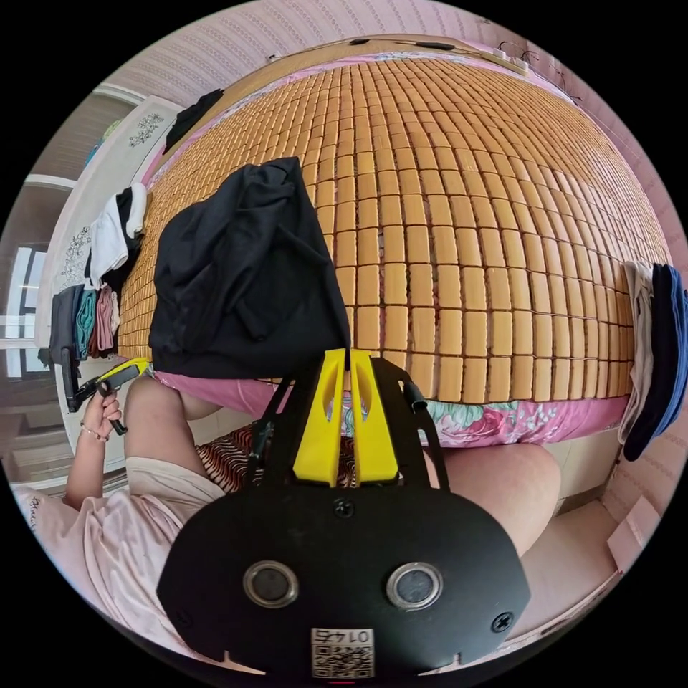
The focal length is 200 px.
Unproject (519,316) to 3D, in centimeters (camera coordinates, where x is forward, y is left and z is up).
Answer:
(14.2, -15.8, 3.2)

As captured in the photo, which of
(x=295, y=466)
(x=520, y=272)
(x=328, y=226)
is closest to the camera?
(x=295, y=466)

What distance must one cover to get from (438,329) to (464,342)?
2.6cm

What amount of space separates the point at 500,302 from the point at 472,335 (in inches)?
1.65

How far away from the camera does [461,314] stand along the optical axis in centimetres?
16.2

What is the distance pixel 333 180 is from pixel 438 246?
15.2cm

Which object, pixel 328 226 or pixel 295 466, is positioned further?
pixel 328 226

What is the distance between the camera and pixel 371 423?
0.244 feet

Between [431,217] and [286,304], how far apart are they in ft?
0.56

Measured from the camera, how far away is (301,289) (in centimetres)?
18.9

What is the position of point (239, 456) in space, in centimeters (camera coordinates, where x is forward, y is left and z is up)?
(37.1, 23.3, -22.9)

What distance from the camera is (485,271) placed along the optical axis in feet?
0.50

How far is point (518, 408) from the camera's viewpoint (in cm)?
14.6

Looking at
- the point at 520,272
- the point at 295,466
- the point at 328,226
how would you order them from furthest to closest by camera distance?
the point at 328,226 → the point at 520,272 → the point at 295,466

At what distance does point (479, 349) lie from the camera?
0.16 meters

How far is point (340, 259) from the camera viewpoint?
0.19 meters

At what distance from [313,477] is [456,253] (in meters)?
0.20

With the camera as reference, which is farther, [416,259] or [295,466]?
[416,259]

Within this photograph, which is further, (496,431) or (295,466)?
(496,431)

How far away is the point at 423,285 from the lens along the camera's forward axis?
0.17 meters

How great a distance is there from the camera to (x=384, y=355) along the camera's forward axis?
0.18 meters

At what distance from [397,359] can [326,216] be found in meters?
0.17

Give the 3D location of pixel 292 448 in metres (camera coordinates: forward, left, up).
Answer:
(0.064, 0.019, -0.034)
